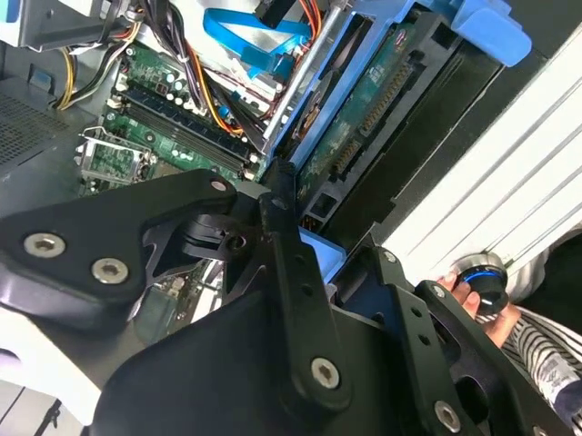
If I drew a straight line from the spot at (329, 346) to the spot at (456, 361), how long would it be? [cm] 5.2 cm.
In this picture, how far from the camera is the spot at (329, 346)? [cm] 6.8 cm.
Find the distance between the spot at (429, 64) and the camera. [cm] 10.3 cm.
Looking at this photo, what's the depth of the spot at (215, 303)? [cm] 47.8 cm.
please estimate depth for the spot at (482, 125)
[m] 0.198 m.
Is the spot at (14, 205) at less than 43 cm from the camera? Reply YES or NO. YES.
